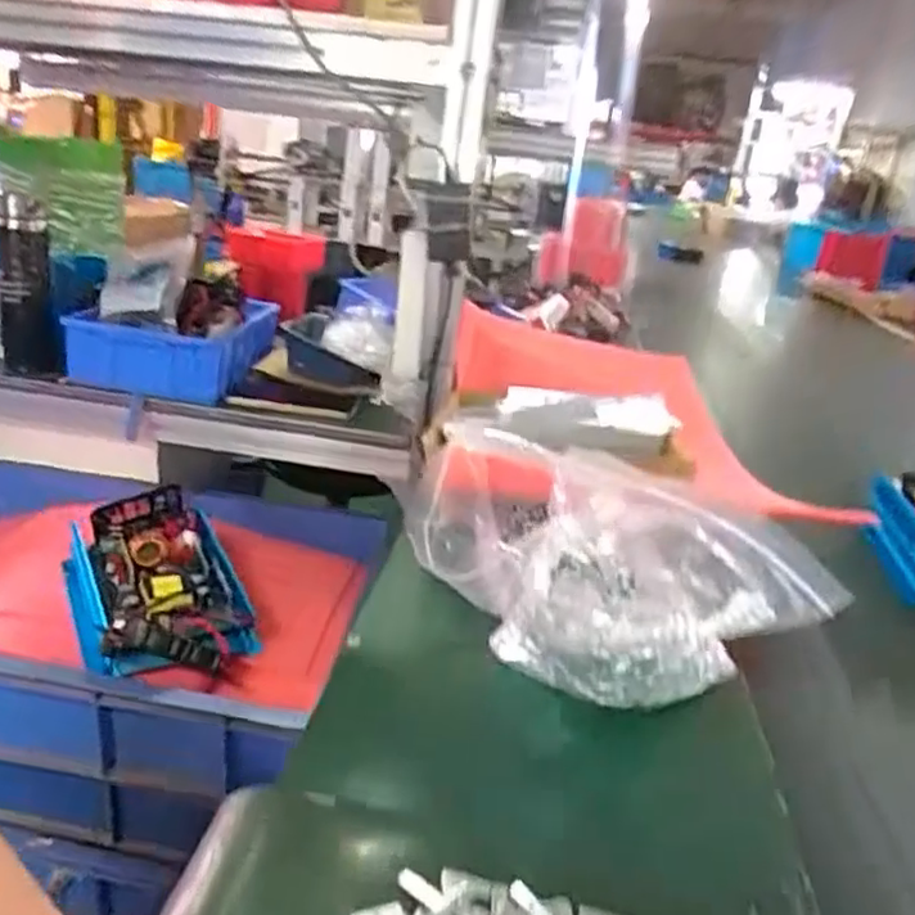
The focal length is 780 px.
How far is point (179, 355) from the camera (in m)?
1.055
